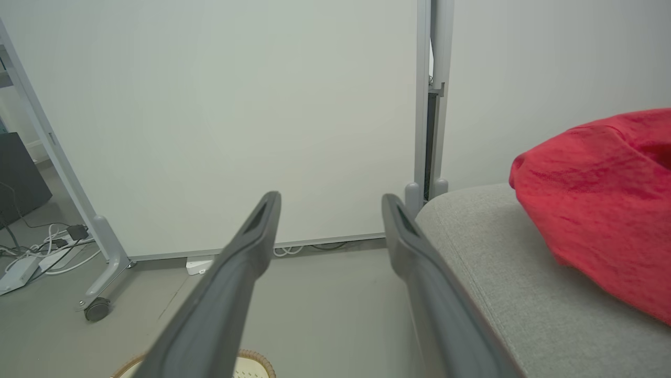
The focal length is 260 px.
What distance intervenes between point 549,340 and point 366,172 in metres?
0.548

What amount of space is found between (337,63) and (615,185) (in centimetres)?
53.6

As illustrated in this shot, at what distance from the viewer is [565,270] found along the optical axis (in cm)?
25.4

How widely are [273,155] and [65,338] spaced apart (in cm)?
76.4

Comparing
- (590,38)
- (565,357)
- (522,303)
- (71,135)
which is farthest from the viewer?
(71,135)

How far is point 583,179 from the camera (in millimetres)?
228

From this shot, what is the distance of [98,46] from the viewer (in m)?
0.564

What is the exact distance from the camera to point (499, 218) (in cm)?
35.4

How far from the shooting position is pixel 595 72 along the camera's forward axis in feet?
1.994

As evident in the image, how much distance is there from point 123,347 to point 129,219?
35.4 cm

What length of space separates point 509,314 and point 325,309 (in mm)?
514

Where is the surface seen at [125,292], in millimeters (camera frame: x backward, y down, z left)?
(-792, 340, 671)

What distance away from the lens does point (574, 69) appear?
0.606m

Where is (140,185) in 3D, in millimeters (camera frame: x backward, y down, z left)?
(-718, -4, 554)

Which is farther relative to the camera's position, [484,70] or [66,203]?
[66,203]

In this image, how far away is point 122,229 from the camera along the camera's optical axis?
2.570ft

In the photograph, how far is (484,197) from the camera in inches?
16.38

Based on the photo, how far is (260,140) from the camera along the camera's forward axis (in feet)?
2.200

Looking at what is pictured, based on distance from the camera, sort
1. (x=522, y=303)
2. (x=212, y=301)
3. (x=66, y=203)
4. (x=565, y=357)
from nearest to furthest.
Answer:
(x=212, y=301) < (x=565, y=357) < (x=522, y=303) < (x=66, y=203)

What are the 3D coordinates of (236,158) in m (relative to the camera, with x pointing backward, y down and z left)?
(-0.690, -0.078, 0.265)

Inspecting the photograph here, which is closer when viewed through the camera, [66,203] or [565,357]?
[565,357]

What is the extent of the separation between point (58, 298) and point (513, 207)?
129.3 centimetres

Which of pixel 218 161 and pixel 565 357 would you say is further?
pixel 218 161
